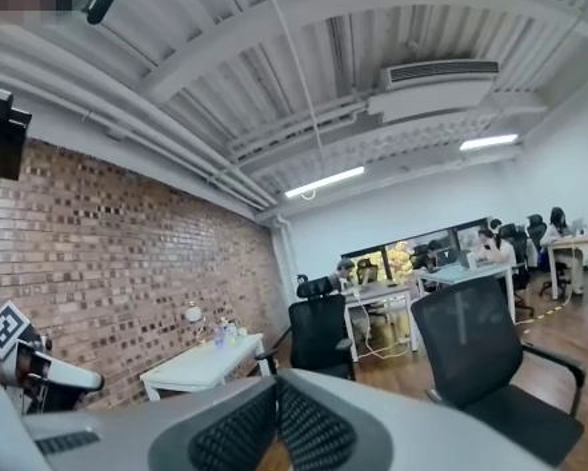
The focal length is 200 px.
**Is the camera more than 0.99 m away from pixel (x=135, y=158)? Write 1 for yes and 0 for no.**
1

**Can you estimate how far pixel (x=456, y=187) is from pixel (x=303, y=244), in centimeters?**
357.3 cm

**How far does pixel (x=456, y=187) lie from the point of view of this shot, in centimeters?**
373.5 cm

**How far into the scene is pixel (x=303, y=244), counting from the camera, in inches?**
169.3 in

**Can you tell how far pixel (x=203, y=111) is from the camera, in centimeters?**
184.5 cm

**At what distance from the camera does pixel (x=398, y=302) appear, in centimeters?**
379.4 cm

